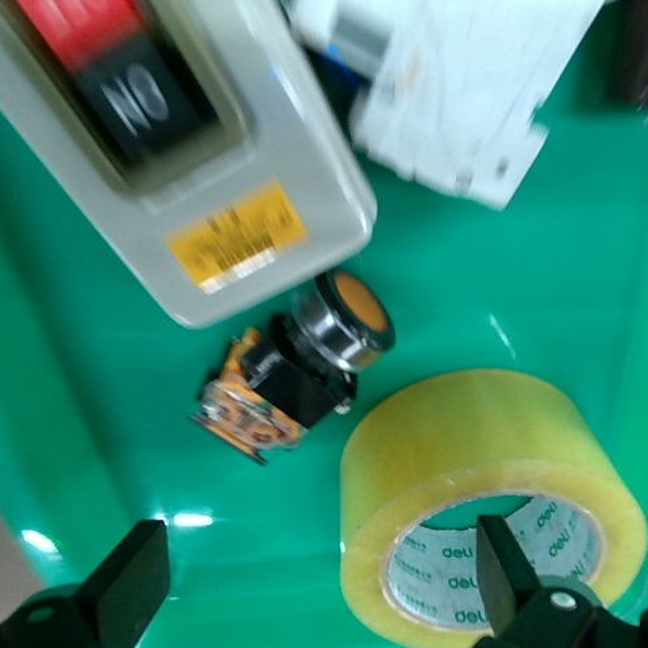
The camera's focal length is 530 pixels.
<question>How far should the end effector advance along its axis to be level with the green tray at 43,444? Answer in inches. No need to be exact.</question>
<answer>1 in</answer>
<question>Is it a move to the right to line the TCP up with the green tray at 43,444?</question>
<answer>no</answer>
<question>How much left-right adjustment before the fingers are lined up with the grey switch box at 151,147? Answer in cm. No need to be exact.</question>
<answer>3 cm left</answer>
